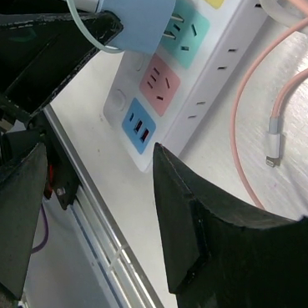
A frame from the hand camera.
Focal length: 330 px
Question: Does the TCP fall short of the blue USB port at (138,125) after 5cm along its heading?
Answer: yes

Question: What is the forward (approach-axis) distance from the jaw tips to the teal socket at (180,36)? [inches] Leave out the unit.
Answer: 3.5

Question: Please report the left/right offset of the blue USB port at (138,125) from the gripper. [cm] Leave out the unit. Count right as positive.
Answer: 2.7

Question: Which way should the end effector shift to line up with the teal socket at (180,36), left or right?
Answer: right

